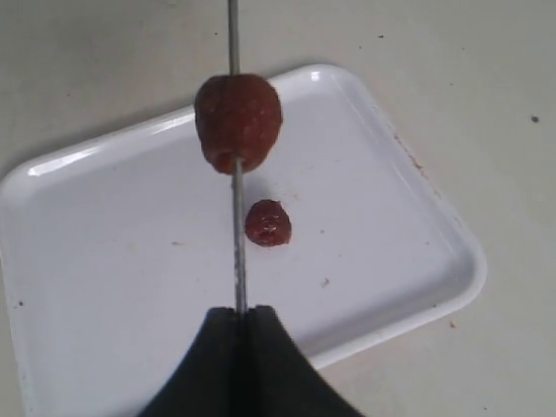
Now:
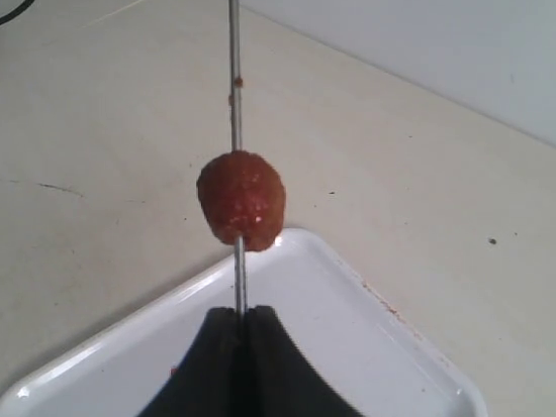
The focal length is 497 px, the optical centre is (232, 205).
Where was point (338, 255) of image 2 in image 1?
[374, 102]
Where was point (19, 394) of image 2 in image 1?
[29, 172]
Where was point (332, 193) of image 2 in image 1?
[381, 36]
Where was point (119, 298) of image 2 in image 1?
[137, 102]
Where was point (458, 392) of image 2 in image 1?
[463, 248]
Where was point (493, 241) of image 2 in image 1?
[535, 119]
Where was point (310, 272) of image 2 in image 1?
[341, 114]
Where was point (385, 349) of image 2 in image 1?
[401, 200]
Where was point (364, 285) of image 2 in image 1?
[395, 136]
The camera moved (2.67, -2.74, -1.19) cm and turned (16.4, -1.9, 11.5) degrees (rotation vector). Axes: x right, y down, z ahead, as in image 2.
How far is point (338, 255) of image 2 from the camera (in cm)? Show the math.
In image 1: (374, 102)
Lens distortion: small
With the camera's turn undone = (374, 102) rotated by (-16.4, 1.9, -11.5) degrees = (379, 217)
Disparity in x = 379 - 338 = 41 px
Pixels from centre = 379 - 232 = 147 px
Depth = (focal length * move right - pixels from centre * move ahead) / disparity = (497 * 2.67 - 147 * (-1.19)) / 41 = (1326.99 - (-174.93)) / 41 = 1501.92 / 41 = 36.6 cm
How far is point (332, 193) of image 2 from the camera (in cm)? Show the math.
In image 1: (381, 36)
Lens distortion: small
With the camera's turn undone = (381, 36) rotated by (-16.4, 1.9, -11.5) degrees = (368, 157)
Disparity in x = 368 - 332 = 36 px
Pixels from centre = 368 - 232 = 136 px
Depth = (focal length * move right - pixels from centre * move ahead) / disparity = (497 * 2.67 - 136 * (-1.19)) / 36 = (1326.99 - (-161.84)) / 36 = 1488.83 / 36 = 41.4 cm
